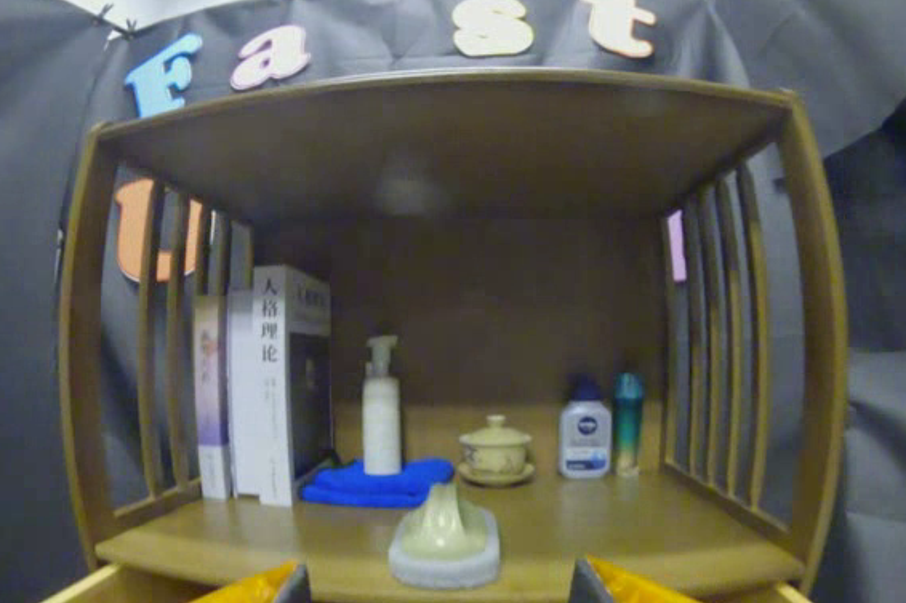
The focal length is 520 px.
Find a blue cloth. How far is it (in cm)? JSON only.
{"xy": [375, 483], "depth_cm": 49.7}
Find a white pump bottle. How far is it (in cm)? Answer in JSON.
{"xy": [381, 403], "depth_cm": 58.7}
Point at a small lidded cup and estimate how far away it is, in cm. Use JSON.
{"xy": [498, 451], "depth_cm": 54.0}
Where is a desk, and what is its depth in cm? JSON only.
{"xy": [658, 536], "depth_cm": 36.3}
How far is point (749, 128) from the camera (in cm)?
31.0
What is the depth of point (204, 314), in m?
0.487
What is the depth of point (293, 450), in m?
0.493
